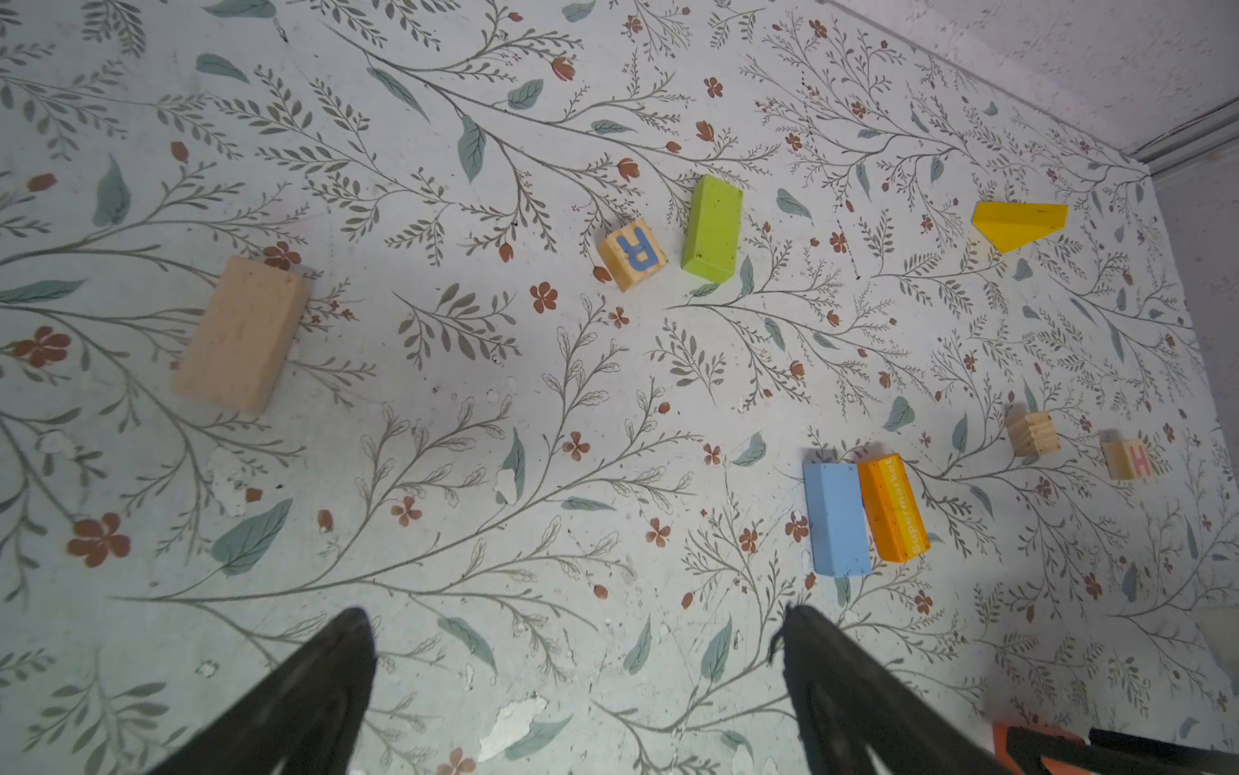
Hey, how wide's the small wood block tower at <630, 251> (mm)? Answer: Best guess: 33 millimeters.
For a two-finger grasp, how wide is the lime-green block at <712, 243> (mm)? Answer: Something like 34 millimeters.
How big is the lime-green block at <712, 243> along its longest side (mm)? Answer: Around 64 millimeters, longest side.
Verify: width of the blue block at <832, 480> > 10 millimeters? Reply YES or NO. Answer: YES
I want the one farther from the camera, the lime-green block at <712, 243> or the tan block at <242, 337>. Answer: I'd go with the lime-green block.
